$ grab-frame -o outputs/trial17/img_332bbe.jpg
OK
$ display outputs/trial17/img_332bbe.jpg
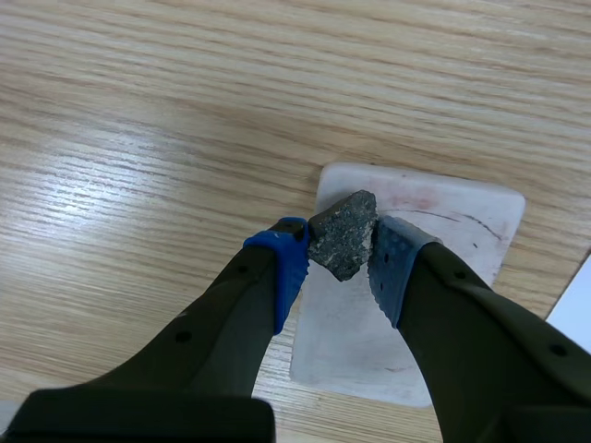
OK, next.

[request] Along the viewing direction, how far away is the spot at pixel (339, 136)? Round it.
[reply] 12 cm
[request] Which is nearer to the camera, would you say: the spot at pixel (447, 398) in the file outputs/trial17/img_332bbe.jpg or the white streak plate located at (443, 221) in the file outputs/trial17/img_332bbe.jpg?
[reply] the spot at pixel (447, 398) in the file outputs/trial17/img_332bbe.jpg
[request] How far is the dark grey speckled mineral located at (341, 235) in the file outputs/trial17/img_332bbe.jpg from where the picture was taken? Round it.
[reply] 13 cm
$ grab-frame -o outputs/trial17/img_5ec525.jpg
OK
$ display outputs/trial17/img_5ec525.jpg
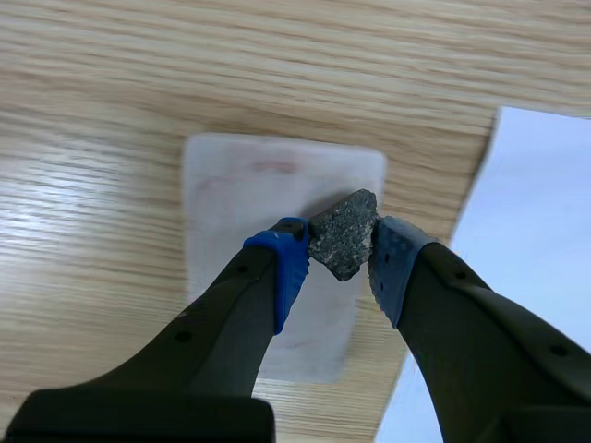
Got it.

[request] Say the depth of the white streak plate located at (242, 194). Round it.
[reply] 12 cm
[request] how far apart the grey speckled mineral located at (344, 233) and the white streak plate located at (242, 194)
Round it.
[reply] 4 cm
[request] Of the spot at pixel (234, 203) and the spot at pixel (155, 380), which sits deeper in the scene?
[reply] the spot at pixel (234, 203)
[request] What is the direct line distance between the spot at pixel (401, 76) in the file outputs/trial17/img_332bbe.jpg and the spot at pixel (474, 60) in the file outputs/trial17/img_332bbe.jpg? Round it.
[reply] 2 cm
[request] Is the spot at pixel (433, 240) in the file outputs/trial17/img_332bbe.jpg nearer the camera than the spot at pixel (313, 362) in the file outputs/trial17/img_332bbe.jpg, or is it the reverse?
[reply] the spot at pixel (433, 240) in the file outputs/trial17/img_332bbe.jpg
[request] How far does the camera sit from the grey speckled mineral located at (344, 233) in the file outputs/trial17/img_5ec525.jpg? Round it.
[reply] 13 cm
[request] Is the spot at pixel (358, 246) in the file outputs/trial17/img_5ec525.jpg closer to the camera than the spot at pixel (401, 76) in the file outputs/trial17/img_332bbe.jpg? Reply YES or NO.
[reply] NO
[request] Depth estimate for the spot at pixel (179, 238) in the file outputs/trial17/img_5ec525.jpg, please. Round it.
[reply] 14 cm
